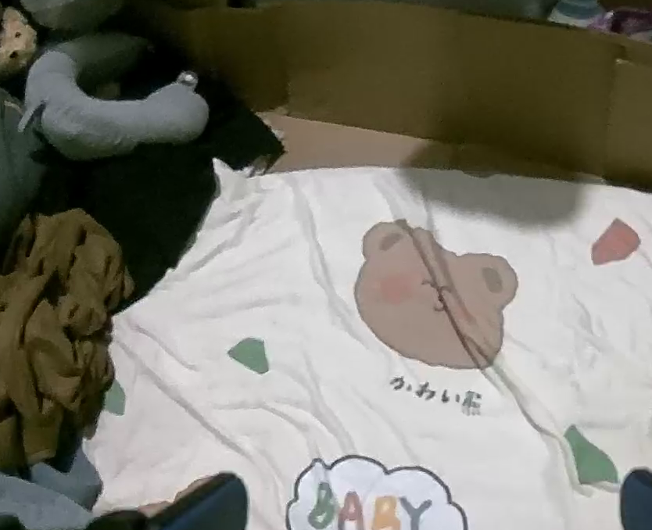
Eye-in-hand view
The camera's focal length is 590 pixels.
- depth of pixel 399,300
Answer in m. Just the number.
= 0.651
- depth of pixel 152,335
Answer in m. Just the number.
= 0.694
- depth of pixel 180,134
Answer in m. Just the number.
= 0.787
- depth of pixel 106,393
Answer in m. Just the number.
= 0.650
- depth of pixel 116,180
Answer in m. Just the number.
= 0.754
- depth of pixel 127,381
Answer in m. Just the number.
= 0.657
